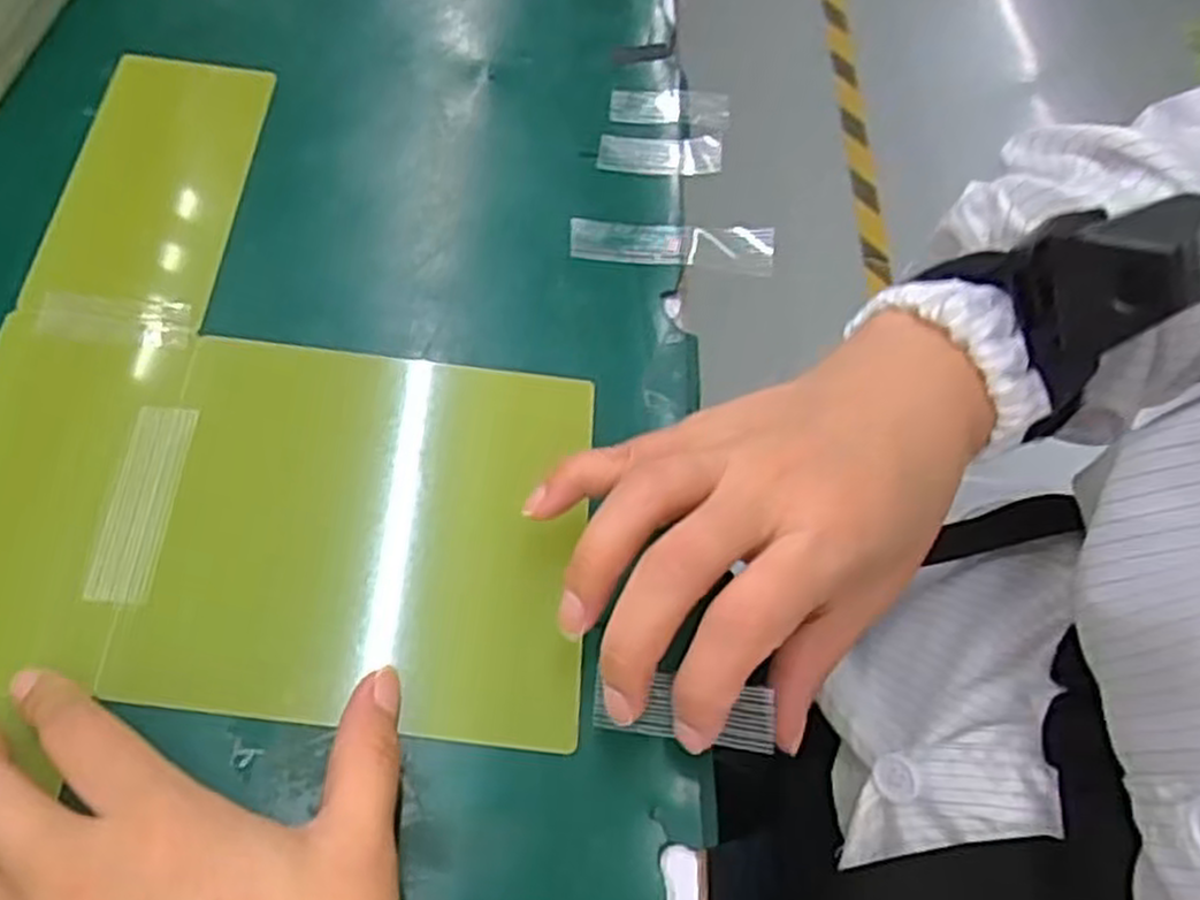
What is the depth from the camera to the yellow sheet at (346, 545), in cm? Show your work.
Edge pixels: (115, 635), (580, 691)
Actual size parallel to the image plane ≈ 15.4 cm
Size in pixels = √((580 - 115)² + (691 - 635)²) = 468 px
Focal length ≈ 890 px
Distance from the camera = focal length · actual size / size in pixels = 890 · 15.4 / 468 = 29.3 cm
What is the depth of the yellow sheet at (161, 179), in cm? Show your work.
Edge pixels: (189, 62), (104, 330)
Actual size parallel to the image plane ≈ 11.0 cm
Size in pixels = √((189 - 104)² + (330 - 62)²) = 281 px
Distance from the camera = focal length · actual size / size in pixels = 890 · 11.0 / 281 = 34.8 cm
